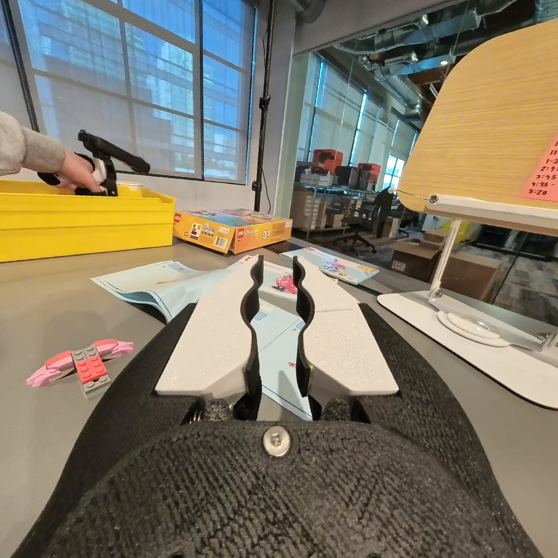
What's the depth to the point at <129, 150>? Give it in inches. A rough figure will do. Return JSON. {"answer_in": 100}
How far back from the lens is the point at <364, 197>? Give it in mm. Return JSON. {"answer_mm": 4646}
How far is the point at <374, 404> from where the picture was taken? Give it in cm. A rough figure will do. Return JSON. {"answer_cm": 6}
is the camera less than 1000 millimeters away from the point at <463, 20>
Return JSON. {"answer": false}
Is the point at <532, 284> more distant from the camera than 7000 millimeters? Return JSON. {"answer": false}
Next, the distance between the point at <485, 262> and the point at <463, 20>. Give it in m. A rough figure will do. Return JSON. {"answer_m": 2.61}
